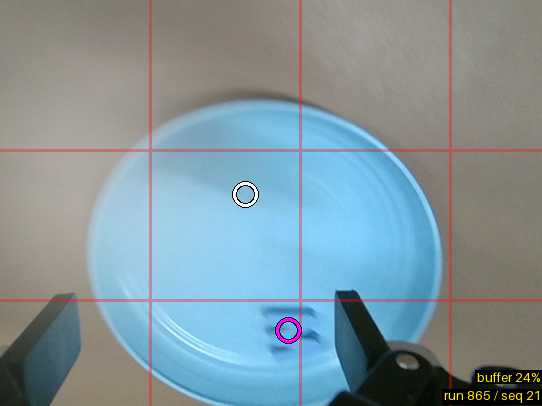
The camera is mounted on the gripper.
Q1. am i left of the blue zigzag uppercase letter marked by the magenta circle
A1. yes

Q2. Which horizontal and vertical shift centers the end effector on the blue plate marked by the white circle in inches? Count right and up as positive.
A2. +0.7, +0.7

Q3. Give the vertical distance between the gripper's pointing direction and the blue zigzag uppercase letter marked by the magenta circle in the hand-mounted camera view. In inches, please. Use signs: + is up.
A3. -2.8

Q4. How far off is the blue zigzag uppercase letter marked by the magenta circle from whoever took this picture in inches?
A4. 10.7

